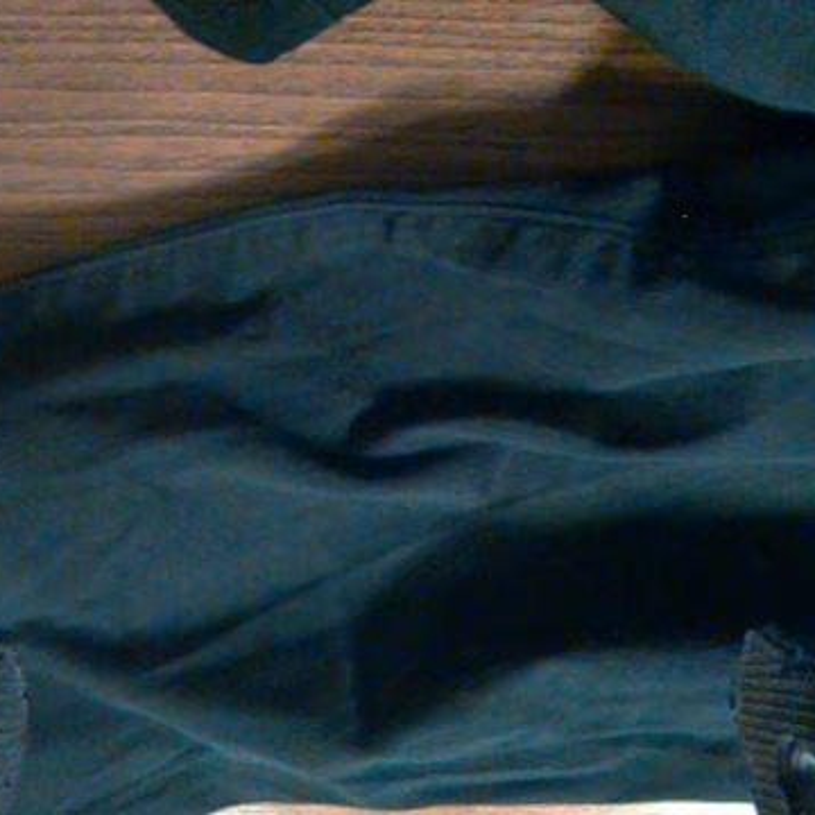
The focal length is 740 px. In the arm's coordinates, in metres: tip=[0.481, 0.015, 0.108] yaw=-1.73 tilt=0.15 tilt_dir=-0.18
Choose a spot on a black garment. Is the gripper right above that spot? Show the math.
Black garment: at (379, 467)
Spot straight below the gripper: (382, 415)
Gap right in the picture ≈ -0.001 m
Gap up in the picture ≈ -0.014 m
Picture right, in the arm's axes = (cos(yaw), sin(yaw)) = (cos(-1.73), sin(-1.73)) = (-0.159, -0.987)
Picture up, in the arm's axes = (-sin(yaw), cos(yaw)) = (0.987, -0.159)
Move = gap right × picture right + gap up × picture up = -0.001 × (-0.159, -0.987) + (-0.014) × (0.987, -0.159) = (-0.014, 0.003) m
Target = tip + move = (0.481, 0.015) + (-0.014, 0.003) = (0.467, 0.018) m
Distance to move = √((-0.014)² + 0.003²) = 0.014 m
Lined up (within 0.02 m)? 0.014 < 0.02, so yes
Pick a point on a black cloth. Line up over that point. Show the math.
Black cloth: at (807, 55)
Spot straight below the gripper: (382, 415)
Gap right in the picture ≈ 0.097 m
Gap up in the picture ≈ 0.090 m
Picture right, in the arm's axes = (cos(yaw), sin(yaw)) = (cos(-1.73), sin(-1.73)) = (-0.159, -0.987)
Picture up, in the arm's axes = (-sin(yaw), cos(yaw)) = (0.987, -0.159)
Move = gap right × picture right + gap up × picture up = 0.097 × (-0.159, -0.987) + 0.090 × (0.987, -0.159) = (0.073, -0.110) m
Target = tip + move = (0.481, 0.015) + (0.073, -0.110) = (0.554, -0.095) m
Distance to move = √(0.073² + (-0.110)²) = 0.132 m
Lined up already (within 0.02 m)? 0.132 ≥ 0.02, so no
